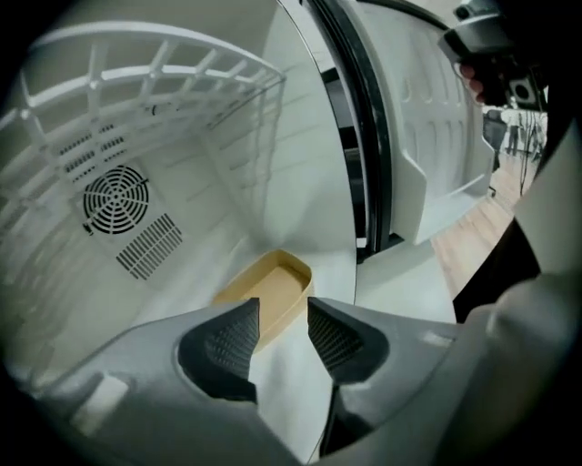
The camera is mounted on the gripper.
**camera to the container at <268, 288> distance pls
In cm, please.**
Maybe 23.1 centimeters.

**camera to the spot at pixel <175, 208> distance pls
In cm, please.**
Maybe 16.6 centimeters.

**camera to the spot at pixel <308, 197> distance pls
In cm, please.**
Maybe 21.7 centimeters.

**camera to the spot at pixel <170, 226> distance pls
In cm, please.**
Maybe 15.9 centimeters.

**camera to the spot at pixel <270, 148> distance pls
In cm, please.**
Maybe 18.3 centimeters.

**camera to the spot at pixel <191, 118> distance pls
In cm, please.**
Maybe 16.3 centimeters.

